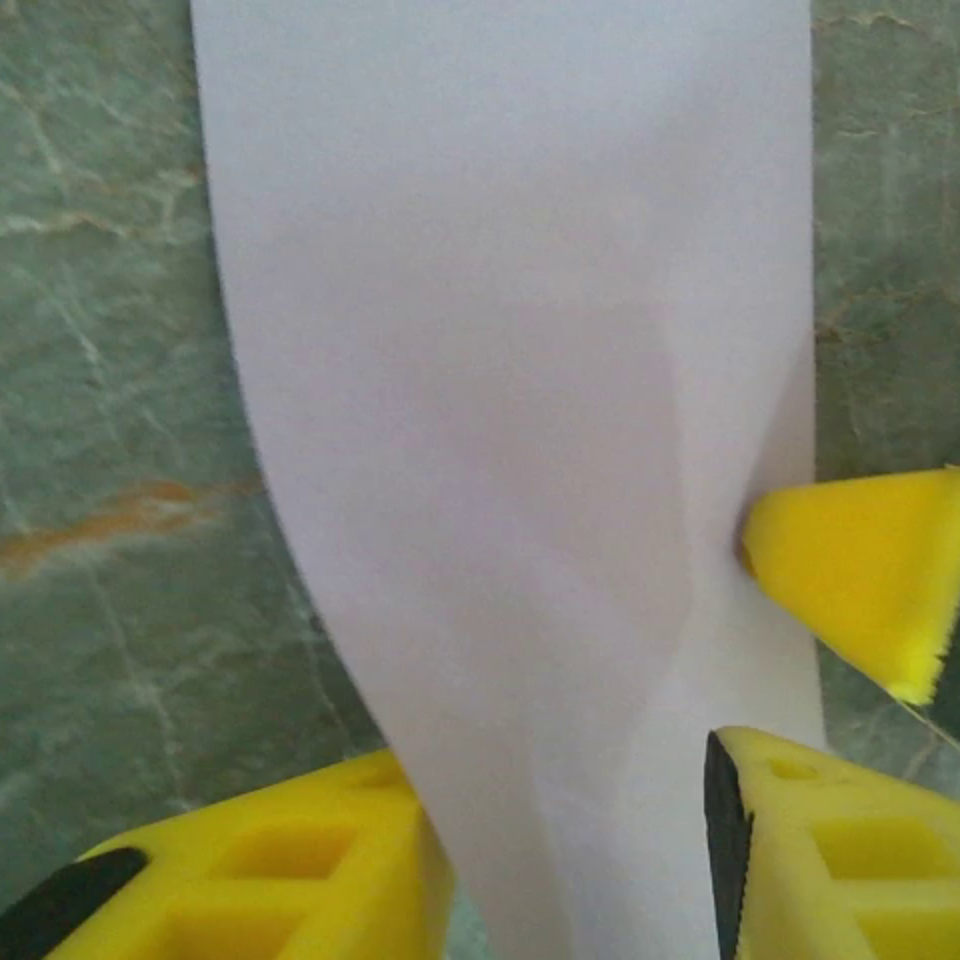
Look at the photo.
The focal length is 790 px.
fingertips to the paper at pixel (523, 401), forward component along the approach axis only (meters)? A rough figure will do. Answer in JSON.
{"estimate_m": 0.04}

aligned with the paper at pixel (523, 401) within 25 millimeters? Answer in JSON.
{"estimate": false}

